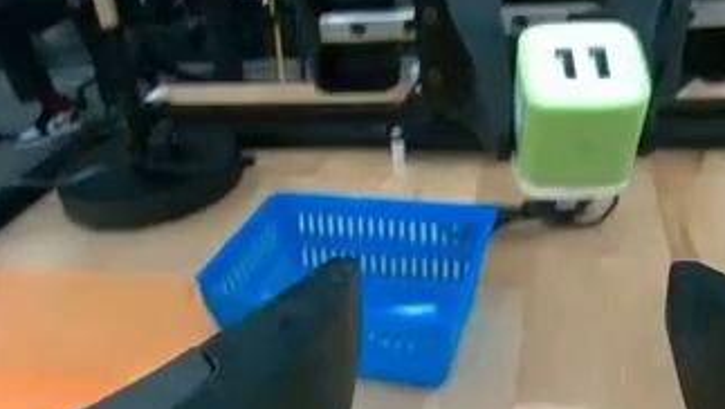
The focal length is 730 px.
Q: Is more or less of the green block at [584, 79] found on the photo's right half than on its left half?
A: more
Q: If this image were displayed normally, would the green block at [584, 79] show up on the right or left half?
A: right
